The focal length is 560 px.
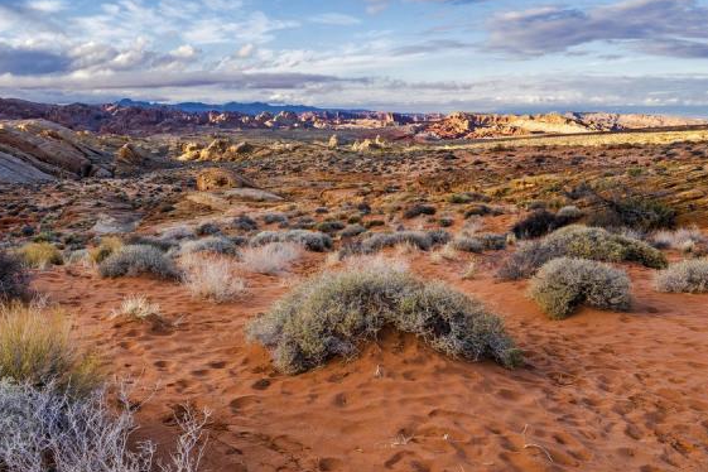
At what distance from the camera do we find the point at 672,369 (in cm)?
671

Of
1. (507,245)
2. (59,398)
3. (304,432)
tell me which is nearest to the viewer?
(59,398)

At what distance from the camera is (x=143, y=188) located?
110 ft

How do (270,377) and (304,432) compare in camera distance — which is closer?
(304,432)

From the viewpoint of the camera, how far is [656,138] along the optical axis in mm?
59909

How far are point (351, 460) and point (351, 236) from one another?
1331cm

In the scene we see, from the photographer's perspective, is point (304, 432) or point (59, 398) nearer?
point (59, 398)

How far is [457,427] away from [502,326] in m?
2.58

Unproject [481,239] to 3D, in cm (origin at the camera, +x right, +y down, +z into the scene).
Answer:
(324, 10, 1523)

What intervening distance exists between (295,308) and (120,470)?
12.6ft

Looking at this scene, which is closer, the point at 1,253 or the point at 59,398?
the point at 59,398

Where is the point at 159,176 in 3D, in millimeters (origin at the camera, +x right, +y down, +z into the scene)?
(-15231, -4663, 42381)

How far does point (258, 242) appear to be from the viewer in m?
16.2

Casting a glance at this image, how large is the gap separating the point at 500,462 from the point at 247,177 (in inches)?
1556

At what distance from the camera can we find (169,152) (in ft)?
238

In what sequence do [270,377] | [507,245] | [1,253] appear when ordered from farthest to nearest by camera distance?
[507,245]
[1,253]
[270,377]

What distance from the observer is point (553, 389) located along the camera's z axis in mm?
6046

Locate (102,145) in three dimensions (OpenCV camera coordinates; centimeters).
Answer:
(-2994, -1073, 6387)

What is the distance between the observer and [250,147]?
66.0m

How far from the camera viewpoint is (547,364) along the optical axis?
685cm

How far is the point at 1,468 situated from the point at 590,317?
7.89 m

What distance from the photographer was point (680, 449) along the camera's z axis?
16.0 ft

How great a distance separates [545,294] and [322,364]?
430cm
